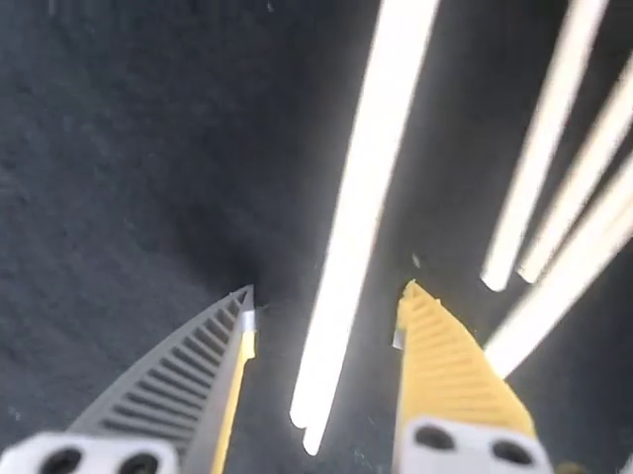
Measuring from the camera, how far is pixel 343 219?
0.127m

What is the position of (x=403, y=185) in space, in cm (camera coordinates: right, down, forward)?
(2.7, -1.3, 12.3)

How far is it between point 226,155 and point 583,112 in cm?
9.3

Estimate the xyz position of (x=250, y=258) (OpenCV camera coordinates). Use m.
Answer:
(-0.016, 0.008, 0.132)

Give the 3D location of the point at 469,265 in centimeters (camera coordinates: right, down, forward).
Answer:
(5.0, 1.0, 13.7)

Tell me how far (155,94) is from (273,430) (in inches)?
4.86

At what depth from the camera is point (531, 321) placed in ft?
0.490

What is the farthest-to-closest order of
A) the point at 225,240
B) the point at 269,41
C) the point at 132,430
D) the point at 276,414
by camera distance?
the point at 276,414
the point at 225,240
the point at 269,41
the point at 132,430

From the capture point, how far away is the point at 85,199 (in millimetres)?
121

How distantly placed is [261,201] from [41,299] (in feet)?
0.242

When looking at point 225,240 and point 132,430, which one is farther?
point 225,240

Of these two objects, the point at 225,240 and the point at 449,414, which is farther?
the point at 225,240

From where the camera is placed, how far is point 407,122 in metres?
0.115

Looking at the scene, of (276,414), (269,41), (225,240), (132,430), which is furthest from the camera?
(276,414)

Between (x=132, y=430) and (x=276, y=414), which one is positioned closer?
(x=132, y=430)

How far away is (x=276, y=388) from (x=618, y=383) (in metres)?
0.127

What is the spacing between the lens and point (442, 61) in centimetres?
10.9

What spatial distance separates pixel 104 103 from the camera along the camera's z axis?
109 mm

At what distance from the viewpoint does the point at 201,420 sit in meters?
0.083

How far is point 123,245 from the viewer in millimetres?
128

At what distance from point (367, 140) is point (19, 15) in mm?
85

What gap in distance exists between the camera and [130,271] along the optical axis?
0.132 m

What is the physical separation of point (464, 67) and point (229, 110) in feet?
0.191
